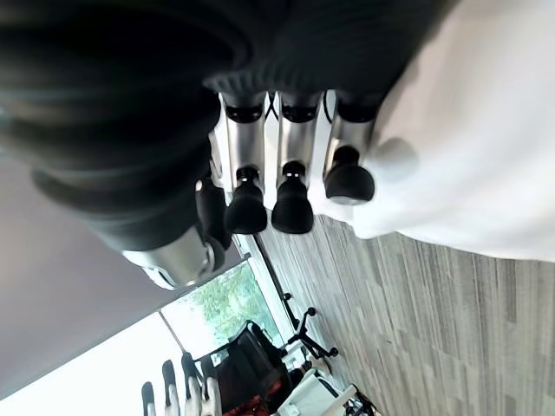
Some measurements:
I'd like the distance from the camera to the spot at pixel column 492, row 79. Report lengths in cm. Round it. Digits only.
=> 8
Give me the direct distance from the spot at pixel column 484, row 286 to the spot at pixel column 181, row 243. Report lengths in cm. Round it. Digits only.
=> 105
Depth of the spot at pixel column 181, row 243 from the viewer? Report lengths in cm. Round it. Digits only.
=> 9
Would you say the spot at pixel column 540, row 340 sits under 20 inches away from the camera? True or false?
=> False
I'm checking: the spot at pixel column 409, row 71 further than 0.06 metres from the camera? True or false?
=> True
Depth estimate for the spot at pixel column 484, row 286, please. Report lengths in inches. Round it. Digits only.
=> 33
